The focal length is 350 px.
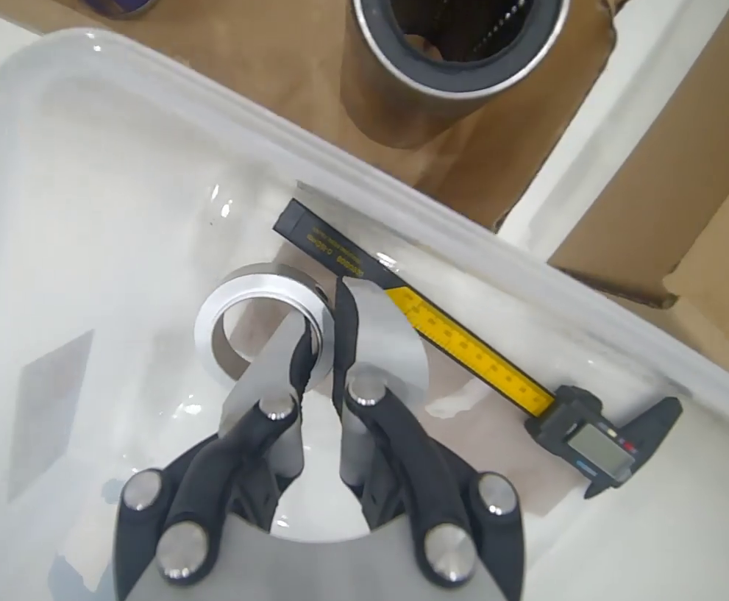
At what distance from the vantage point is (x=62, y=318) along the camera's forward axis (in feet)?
0.296

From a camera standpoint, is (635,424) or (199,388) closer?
(199,388)

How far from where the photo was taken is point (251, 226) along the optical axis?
0.501 ft

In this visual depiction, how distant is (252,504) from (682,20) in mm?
244

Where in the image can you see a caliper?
(479,359)

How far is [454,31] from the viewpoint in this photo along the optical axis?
124 mm

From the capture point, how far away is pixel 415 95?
0.279 ft

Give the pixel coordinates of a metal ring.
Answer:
(266, 280)

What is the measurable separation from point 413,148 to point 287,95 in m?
0.056

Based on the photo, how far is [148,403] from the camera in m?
0.170

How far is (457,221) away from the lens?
6.8cm

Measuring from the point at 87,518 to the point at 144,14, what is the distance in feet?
0.879

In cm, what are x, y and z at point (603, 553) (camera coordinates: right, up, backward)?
(16.1, -16.9, -23.4)

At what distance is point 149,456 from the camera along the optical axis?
0.179 meters

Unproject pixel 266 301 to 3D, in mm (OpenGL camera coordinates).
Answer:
(-46, -1, -162)

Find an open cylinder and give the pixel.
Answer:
(398, 112)

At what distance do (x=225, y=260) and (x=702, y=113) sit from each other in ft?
0.649

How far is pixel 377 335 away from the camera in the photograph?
0.102 m

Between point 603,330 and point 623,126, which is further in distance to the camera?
point 623,126

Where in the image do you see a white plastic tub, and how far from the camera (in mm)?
[368, 182], 64 mm

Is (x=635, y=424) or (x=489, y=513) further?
(x=635, y=424)
